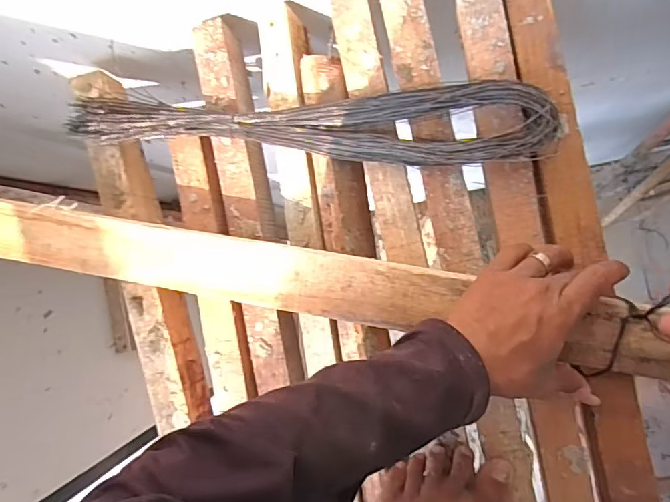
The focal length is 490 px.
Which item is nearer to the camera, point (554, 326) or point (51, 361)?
point (554, 326)

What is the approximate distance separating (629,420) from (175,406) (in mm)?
428

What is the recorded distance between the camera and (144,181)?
54.7cm

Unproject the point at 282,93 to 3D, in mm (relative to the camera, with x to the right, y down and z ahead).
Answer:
(-53, -160, 500)

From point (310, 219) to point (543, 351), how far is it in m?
0.243

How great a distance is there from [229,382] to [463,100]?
1.145 feet

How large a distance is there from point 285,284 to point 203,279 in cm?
8.8

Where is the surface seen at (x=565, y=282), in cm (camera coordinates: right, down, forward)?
(17.5, 2.3, 36.7)

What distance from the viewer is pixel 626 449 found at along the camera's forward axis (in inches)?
16.62

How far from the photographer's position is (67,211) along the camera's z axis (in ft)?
1.595

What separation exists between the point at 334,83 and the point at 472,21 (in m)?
0.142

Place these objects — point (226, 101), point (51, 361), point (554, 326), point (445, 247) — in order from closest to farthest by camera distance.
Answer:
point (554, 326), point (445, 247), point (226, 101), point (51, 361)

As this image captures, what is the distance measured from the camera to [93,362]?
1108 millimetres

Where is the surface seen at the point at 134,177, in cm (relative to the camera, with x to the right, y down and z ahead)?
(-21.5, -7.9, 53.5)

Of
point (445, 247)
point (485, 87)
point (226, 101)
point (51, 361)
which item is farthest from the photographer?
point (51, 361)

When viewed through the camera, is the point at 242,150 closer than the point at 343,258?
No

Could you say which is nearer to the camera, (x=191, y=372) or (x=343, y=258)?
(x=343, y=258)

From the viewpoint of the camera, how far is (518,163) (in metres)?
0.438

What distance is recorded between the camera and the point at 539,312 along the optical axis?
35.3 centimetres

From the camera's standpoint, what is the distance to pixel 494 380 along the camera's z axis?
356mm

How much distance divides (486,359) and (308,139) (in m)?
0.255

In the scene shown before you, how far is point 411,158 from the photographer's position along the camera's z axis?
17.30 inches

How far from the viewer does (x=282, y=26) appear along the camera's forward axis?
1.651 feet
